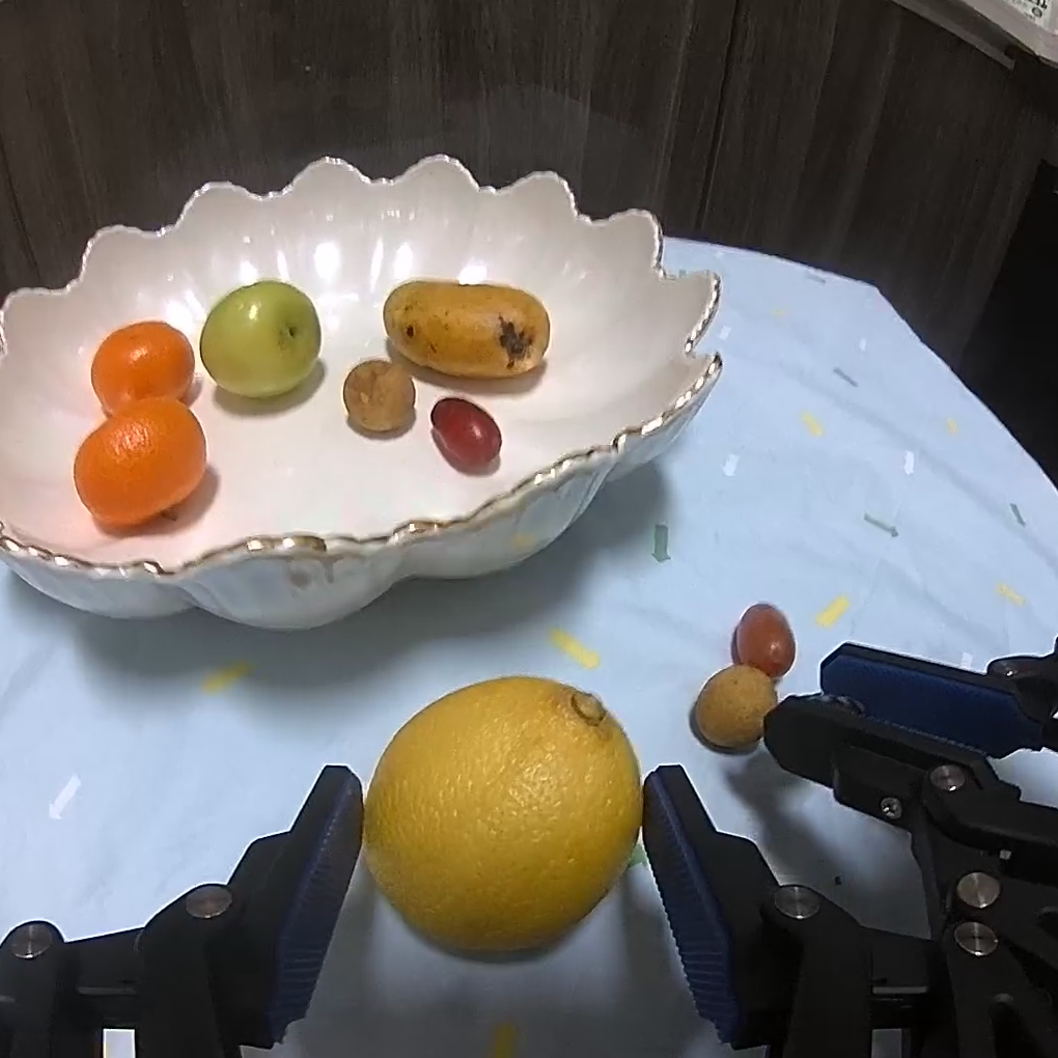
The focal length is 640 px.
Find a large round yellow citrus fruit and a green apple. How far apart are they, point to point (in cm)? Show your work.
Large round yellow citrus fruit: at (506, 796), depth ≈ 10.2 cm
Green apple: at (258, 346), depth ≈ 20.9 cm
Difference across the image ≈ 15.9 cm
Depth difference = 20.9 − 10.2 = 10.7 cm
Straight-line distance = √(difference across the image² + depth difference²) = √(15.9² + 10.7²) = 19.2 cm
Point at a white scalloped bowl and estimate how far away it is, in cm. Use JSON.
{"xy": [304, 501], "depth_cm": 20.5}
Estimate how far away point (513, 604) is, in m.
0.19
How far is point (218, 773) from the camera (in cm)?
15.5
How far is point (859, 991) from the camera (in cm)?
5.7
